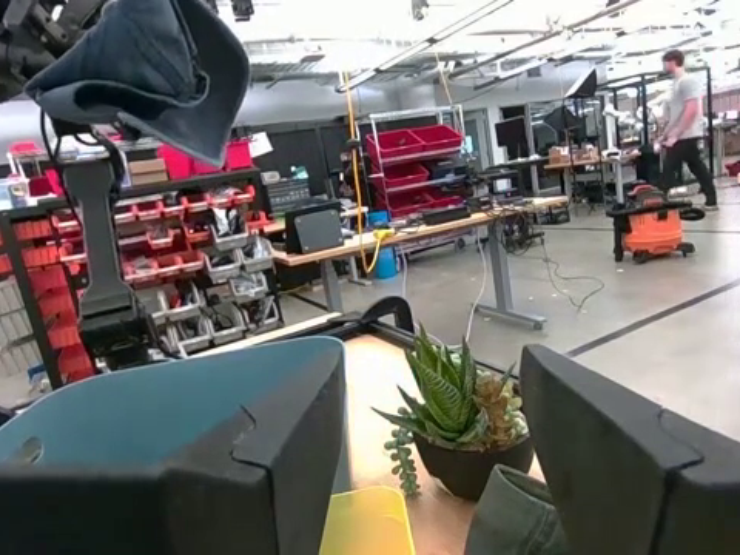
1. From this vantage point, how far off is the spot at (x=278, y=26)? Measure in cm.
It's about 523.6 cm away.
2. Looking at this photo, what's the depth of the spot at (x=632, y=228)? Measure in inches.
Close to 165.2 in.
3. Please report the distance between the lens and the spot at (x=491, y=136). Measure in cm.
About 608.9 cm from the camera.
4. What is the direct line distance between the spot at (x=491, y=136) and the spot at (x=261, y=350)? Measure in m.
About 6.111 m.
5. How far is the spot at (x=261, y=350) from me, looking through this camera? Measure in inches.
I'd say 18.8 in.
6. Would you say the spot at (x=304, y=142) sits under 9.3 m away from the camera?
Yes.
